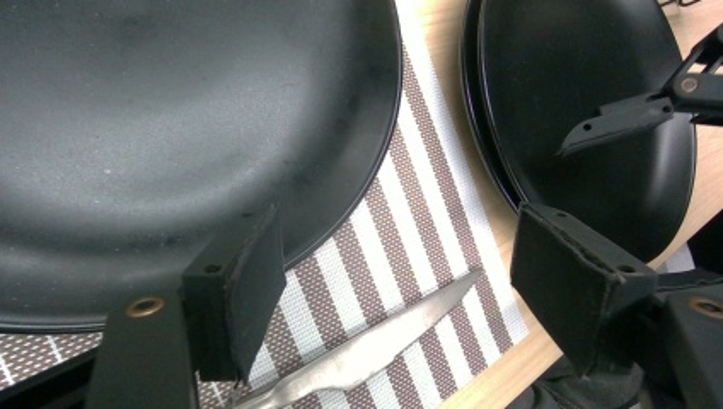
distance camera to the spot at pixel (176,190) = 5.4 inches
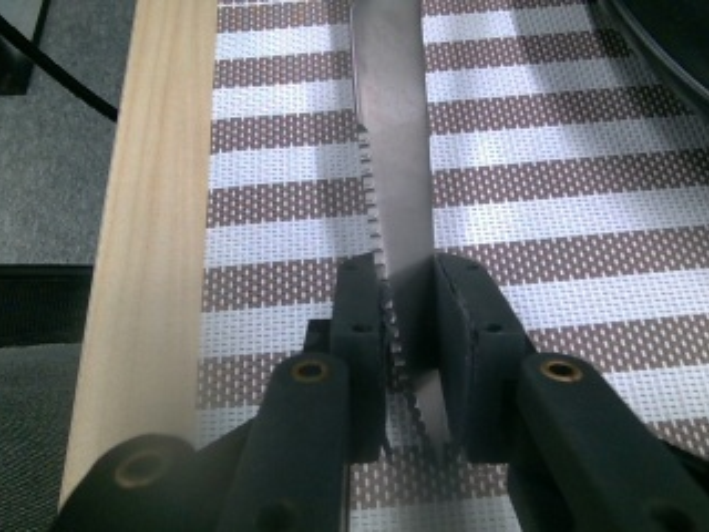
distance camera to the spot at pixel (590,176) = 4.9 inches
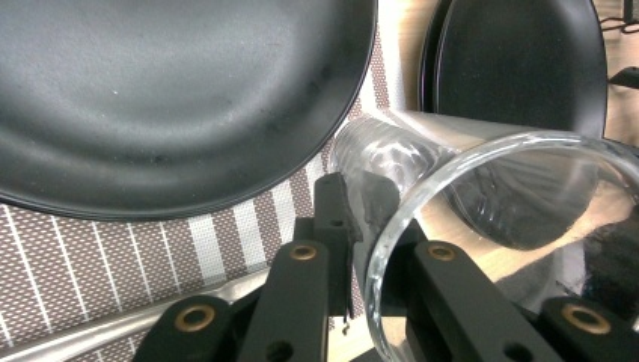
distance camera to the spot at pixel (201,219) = 6.5 inches
